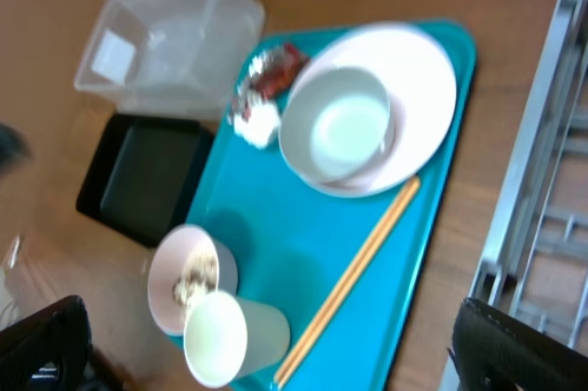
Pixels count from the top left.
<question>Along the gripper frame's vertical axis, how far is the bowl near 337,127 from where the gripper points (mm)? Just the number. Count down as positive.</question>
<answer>53</answer>
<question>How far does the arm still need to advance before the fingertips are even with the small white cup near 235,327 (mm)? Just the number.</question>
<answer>176</answer>
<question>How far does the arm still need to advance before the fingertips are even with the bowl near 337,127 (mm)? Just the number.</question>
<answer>333</answer>
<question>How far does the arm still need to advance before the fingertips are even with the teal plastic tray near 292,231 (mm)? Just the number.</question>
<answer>287</answer>
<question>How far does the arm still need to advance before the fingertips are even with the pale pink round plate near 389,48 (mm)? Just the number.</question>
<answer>347</answer>
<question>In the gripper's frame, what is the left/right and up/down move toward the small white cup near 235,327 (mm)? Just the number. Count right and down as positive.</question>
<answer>(-32, 186)</answer>
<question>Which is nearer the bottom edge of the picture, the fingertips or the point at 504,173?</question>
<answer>the fingertips</answer>
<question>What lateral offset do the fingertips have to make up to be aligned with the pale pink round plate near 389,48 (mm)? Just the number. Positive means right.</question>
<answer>122</answer>
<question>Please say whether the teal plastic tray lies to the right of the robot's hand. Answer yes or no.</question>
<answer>yes</answer>
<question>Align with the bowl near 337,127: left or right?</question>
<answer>right</answer>
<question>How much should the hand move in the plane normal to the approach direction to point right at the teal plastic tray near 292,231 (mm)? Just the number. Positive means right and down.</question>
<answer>(23, 158)</answer>
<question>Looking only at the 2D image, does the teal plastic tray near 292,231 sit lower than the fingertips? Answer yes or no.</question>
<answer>no</answer>
